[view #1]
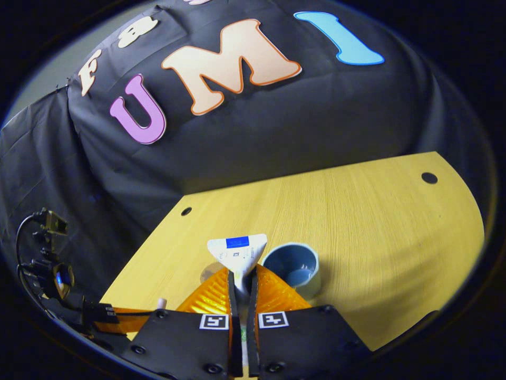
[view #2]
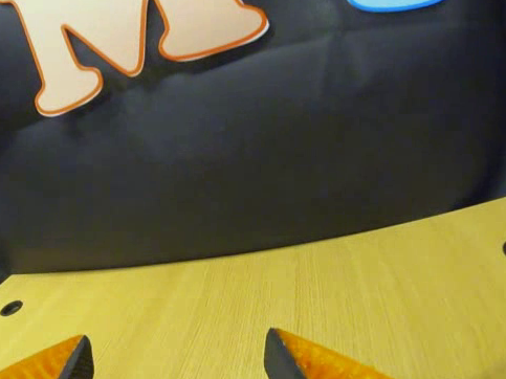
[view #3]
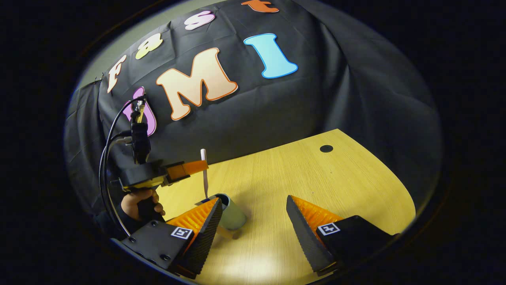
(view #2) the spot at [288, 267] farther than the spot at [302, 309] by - 9 cm
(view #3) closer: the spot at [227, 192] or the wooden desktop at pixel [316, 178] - The wooden desktop at pixel [316, 178]
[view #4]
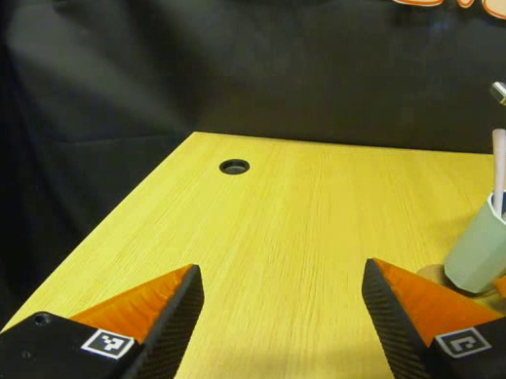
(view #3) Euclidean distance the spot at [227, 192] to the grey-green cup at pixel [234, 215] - 19 cm
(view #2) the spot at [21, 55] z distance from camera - 39 cm
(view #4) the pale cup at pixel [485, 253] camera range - 24 cm
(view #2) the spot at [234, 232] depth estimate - 52 cm
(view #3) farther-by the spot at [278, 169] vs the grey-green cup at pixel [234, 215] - 20 cm
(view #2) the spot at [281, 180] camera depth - 48 cm
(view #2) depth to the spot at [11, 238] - 54 cm
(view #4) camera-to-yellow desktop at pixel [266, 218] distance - 44 cm
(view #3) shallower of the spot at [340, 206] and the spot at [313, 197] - The spot at [340, 206]
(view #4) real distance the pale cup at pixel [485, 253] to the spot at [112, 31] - 72 cm
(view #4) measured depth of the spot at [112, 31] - 50 cm
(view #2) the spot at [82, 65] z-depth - 41 cm
